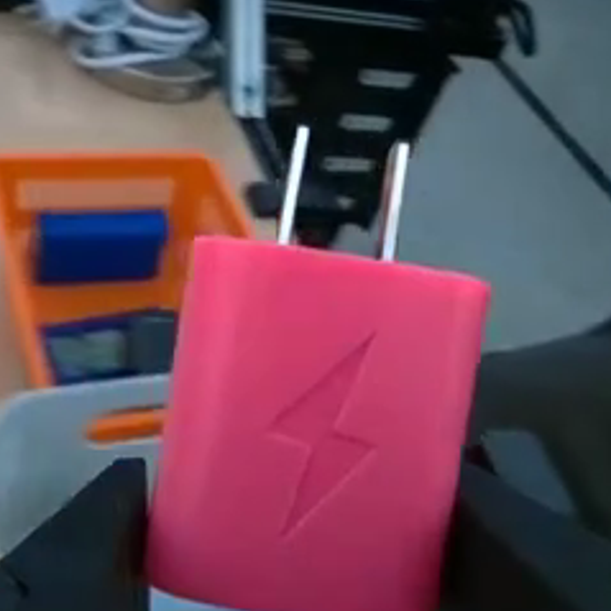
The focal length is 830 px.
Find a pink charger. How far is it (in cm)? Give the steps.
Pixel: (328, 336)
Endpoints: (177, 354), (469, 400)
Apparent span = √((469 - 177)² + (400 - 354)²) = 296 px
Actual span ≈ 3.2 cm
Depth = focal length · actual span / apparent span = 830 · 3.2 / 296 = 9.0 cm
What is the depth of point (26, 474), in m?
0.271
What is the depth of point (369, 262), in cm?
8.8
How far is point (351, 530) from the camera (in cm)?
8.8
